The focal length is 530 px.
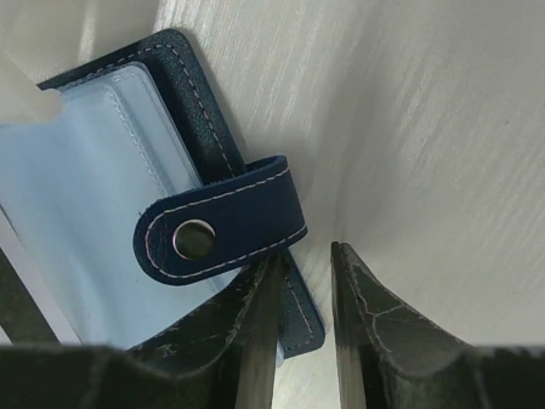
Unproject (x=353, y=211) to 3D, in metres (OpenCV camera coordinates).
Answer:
(0.024, 0.002, 0.150)

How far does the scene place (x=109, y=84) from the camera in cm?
14.0

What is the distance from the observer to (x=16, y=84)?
4.22 inches

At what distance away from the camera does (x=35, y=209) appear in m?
0.153

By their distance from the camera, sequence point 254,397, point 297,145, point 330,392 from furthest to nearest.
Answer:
point 330,392 → point 297,145 → point 254,397

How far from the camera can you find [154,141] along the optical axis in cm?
14.5

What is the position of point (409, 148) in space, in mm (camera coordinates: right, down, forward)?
(38, -15, 141)

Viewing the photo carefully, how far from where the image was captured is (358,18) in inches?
5.06

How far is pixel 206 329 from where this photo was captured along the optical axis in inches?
3.43

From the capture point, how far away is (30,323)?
16.5 centimetres

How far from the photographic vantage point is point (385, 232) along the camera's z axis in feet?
0.500

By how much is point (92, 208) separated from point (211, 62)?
5.5cm

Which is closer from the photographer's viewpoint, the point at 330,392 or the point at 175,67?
the point at 175,67

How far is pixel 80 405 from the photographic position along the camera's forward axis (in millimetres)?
33

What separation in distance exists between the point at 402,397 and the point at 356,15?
0.346 feet

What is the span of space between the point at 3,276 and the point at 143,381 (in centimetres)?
13.6

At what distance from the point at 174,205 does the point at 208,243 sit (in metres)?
0.012

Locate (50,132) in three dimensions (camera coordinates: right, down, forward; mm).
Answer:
(-60, -20, 146)

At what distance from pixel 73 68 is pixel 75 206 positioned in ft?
0.128

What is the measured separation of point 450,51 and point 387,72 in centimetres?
1.7

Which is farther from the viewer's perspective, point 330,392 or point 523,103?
point 330,392

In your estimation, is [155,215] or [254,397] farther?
[155,215]

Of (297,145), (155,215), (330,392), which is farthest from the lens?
(330,392)
